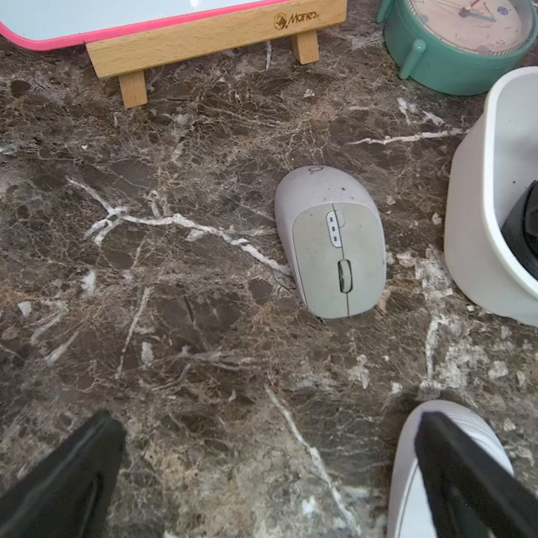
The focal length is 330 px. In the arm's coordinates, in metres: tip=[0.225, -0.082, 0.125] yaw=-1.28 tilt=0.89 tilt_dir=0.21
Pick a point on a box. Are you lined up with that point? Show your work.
Box: at (473, 232)
Going straight down, the gripper lands at: (250, 413)
Error right in the picture ≈ 0.126 m
Error up in the picture ≈ 0.091 m
Picture right, in the arm's axes = (cos(yaw), sin(yaw)) = (cos(-1.28), sin(-1.28)) = (0.287, -0.958)
Picture up, in the arm's axes = (-sin(yaw), cos(yaw)) = (0.958, 0.287)
Move = error right × picture right + error up × picture up = 0.126 × (0.287, -0.958) + 0.091 × (0.958, 0.287) = (0.123, -0.095) m
Goal = tip + move = (0.225, -0.082) + (0.123, -0.095) = (0.348, -0.177) m
Distance to move = √(0.123² + (-0.095)²) = 0.155 m
Lined up (within 0.02 m)? 0.155 ≥ 0.02, so no
